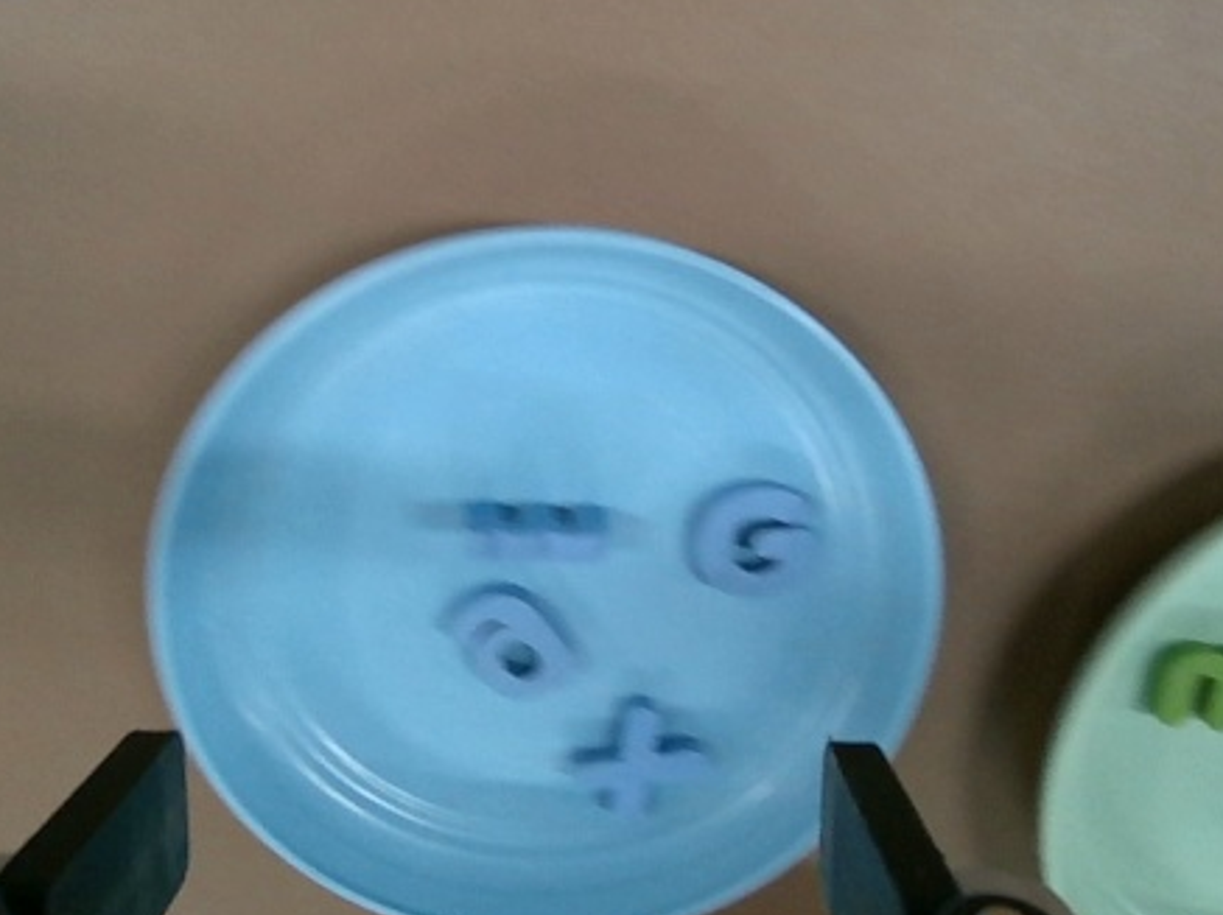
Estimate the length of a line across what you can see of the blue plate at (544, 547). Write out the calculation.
Real size ≈ 19.5 cm
Edge pixels: (152, 586), (938, 586)
Size in pixels = 938 - 152 = 786 px
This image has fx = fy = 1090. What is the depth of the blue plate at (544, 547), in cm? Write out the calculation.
Distance from the camera = focal length · real size / size in pixels = 1090 · 19.5 / 786 = 27.0 cm
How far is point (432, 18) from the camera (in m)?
0.257
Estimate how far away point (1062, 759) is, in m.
0.295
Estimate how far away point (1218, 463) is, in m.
0.297
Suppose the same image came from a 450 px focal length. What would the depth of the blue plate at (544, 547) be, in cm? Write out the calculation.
Distance from the camera = focal length · real size / size in pixels = 450 · 19.5 / 786 = 11.2 cm
